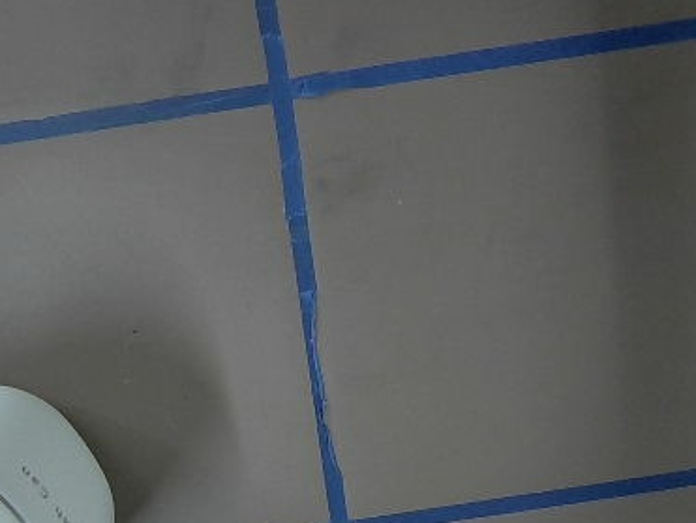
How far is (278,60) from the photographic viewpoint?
0.42 meters

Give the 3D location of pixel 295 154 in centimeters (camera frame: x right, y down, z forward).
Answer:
(-2.6, -5.3, 43.2)

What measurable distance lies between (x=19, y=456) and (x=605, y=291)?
0.979 ft

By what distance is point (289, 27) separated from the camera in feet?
1.38

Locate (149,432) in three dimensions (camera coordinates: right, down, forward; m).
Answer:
(-0.105, 0.091, 0.452)

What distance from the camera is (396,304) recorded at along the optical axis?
17.71 inches

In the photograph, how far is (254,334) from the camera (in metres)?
0.45

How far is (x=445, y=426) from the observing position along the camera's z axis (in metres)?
0.46

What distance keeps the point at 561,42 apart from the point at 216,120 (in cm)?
17.1

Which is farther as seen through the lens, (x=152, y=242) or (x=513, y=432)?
(x=513, y=432)

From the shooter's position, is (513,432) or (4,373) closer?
(4,373)

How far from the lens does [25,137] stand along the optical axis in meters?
0.42

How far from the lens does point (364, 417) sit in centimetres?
46.0

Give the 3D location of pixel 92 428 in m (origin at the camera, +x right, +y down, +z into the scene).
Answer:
(-0.135, 0.088, 0.449)

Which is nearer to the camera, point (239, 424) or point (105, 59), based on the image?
point (105, 59)

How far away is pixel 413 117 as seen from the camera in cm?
43.3

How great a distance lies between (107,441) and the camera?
45.1 centimetres

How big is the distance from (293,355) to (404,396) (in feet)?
0.21

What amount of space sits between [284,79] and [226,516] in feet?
0.77

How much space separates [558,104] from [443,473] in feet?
0.66

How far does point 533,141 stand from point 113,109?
0.21 m
